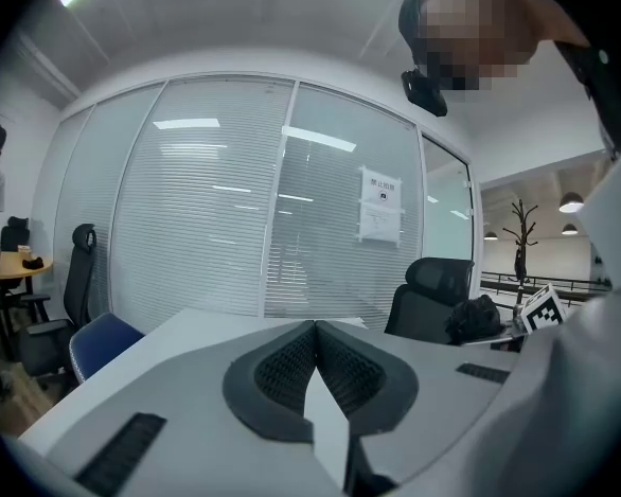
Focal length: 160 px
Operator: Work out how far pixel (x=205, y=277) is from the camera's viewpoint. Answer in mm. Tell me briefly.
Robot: The camera is separated from pixel (x=205, y=277) by 774 mm.
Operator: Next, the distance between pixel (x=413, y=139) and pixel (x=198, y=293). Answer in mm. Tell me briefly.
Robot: distance from pixel (x=413, y=139) to pixel (x=198, y=293) is roughly 1888 mm
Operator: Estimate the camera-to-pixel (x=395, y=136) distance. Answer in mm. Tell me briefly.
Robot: The distance between the lens and pixel (x=395, y=136) is 988 mm.
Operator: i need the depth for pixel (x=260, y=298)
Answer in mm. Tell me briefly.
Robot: The distance from the camera to pixel (x=260, y=298) is 822 mm.
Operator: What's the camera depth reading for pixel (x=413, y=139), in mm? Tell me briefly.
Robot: Along the camera's viewing axis, pixel (x=413, y=139) is 1026 mm out.
